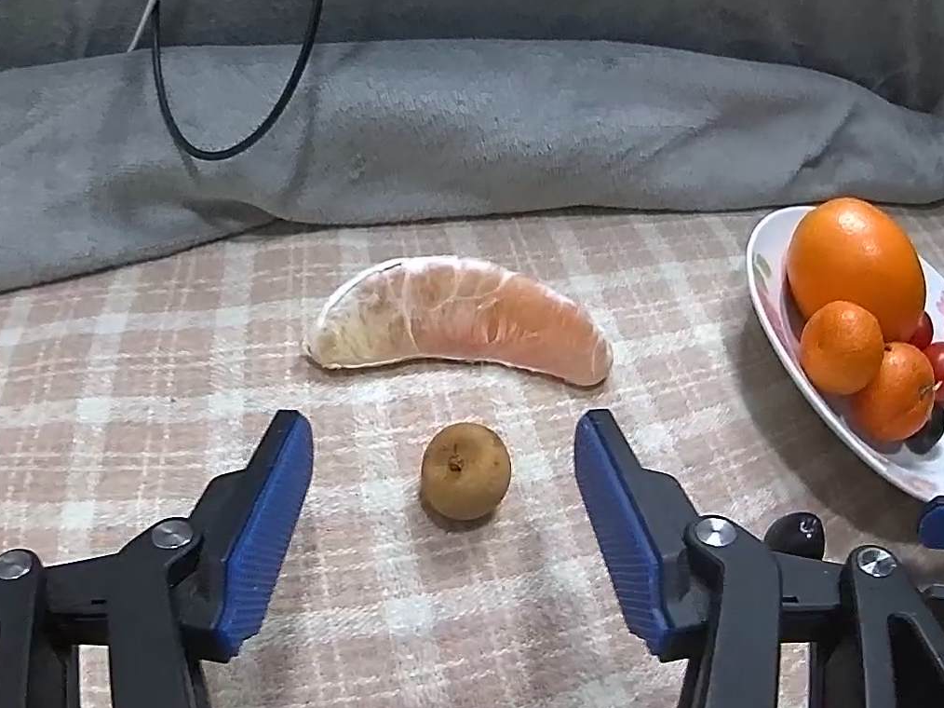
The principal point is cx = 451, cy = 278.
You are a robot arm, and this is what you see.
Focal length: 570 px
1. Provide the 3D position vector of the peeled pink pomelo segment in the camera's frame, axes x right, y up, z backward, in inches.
0.2, -0.7, -8.0
